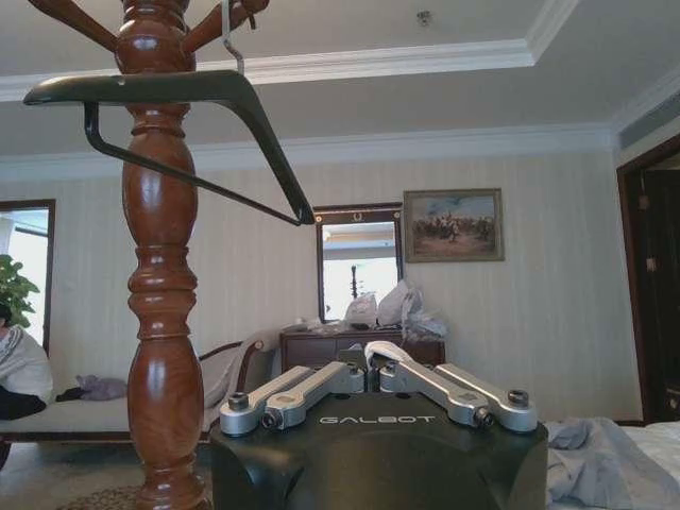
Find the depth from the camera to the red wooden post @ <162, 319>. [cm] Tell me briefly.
Around 46 cm.
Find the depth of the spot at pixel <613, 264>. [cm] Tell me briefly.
Around 338 cm.
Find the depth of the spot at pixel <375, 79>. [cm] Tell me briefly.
Around 268 cm.
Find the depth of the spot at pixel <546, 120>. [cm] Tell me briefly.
Around 339 cm.
